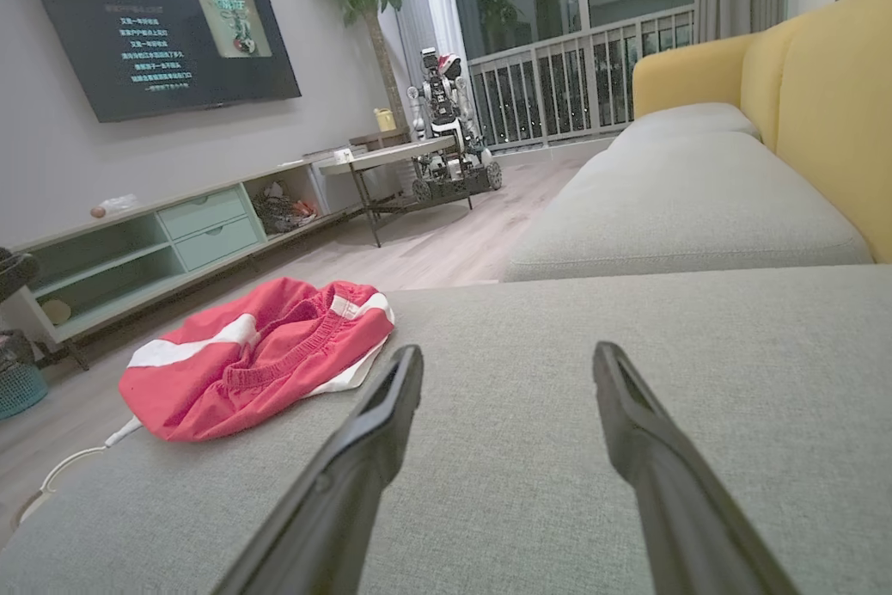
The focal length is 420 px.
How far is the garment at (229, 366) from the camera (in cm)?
42.5
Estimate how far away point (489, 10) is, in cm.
394.0
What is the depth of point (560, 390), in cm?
31.9
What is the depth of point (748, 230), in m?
0.63
